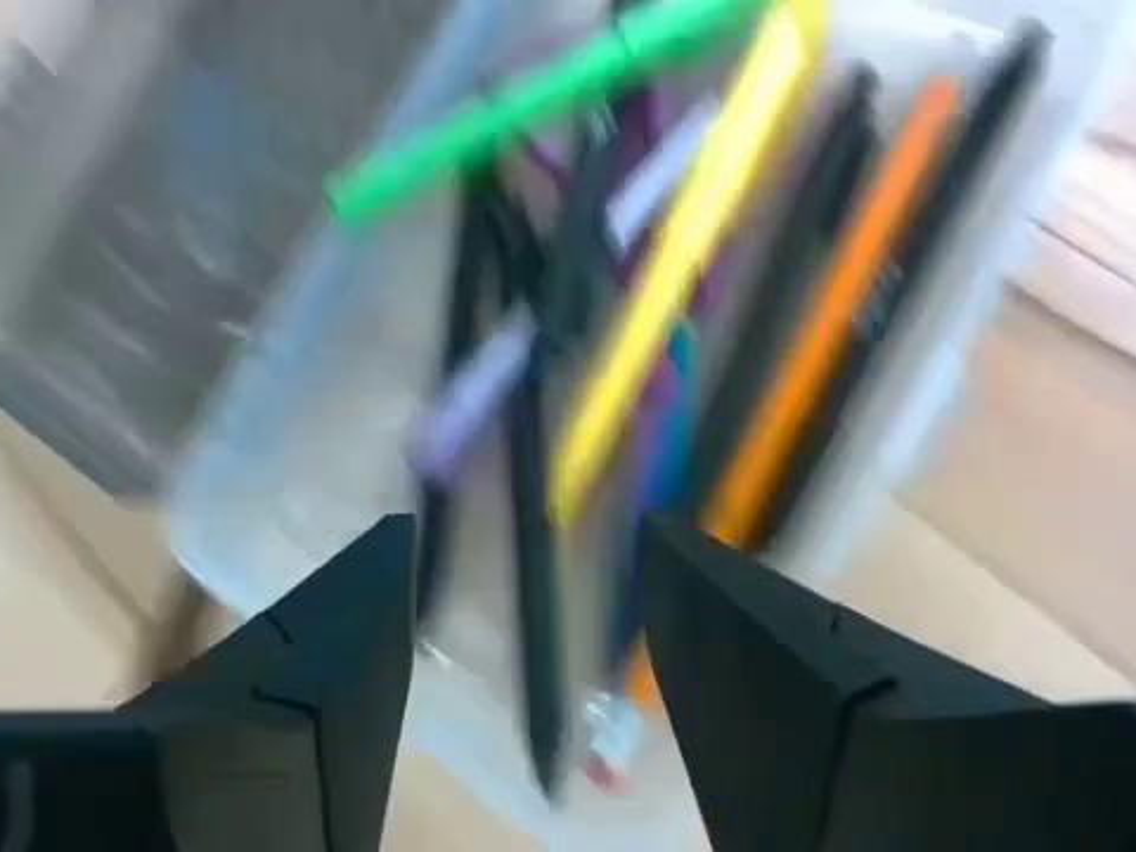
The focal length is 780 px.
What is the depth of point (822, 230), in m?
0.181
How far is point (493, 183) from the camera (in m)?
0.207
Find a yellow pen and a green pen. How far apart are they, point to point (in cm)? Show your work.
Yellow pen: pixel (687, 261), depth ~ 17.3 cm
Green pen: pixel (543, 95), depth ~ 17.4 cm
Gap in the image plane ~ 4.9 cm
Depth gap = 17.4 - 17.3 = 0.1 cm
Straight-line distance = sqrt(gap in the image plane**2 + depth gap**2) = sqrt(4.9**2 + 0.1**2) = 4.9 cm
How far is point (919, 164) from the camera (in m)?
0.180
